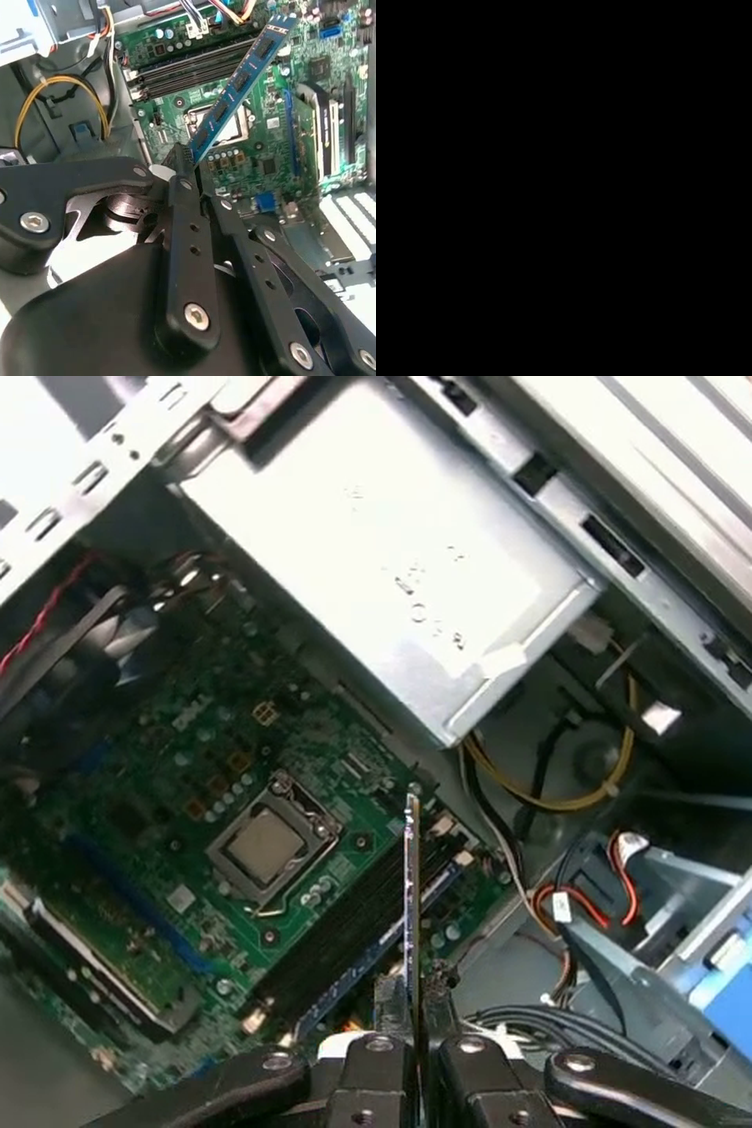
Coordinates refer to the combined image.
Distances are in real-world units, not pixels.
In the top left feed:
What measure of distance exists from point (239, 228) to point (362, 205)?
1.033 ft

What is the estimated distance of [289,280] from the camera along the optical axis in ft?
0.36

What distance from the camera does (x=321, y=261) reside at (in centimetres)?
32.0

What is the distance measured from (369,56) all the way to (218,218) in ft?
0.98

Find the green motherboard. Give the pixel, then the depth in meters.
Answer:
(267, 157), 0.376 meters

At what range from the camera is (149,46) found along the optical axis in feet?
1.00

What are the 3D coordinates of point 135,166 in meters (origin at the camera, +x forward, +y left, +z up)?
(0.119, 0.020, 0.008)

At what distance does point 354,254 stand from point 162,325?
0.31 m

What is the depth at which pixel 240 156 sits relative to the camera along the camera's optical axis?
36.6cm

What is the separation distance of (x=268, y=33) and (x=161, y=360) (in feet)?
0.50

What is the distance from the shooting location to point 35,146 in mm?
315

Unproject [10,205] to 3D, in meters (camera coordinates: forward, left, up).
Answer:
(0.073, 0.044, -0.004)

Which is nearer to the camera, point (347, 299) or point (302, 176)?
point (347, 299)

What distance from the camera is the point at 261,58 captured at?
152 millimetres

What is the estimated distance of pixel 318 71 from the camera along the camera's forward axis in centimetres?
32.6

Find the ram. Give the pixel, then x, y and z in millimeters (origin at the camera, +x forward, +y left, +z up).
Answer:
(242,82), at (157, -27, 53)

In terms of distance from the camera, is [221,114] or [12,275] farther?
[221,114]

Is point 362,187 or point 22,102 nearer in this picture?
point 22,102

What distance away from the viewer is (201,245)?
90mm
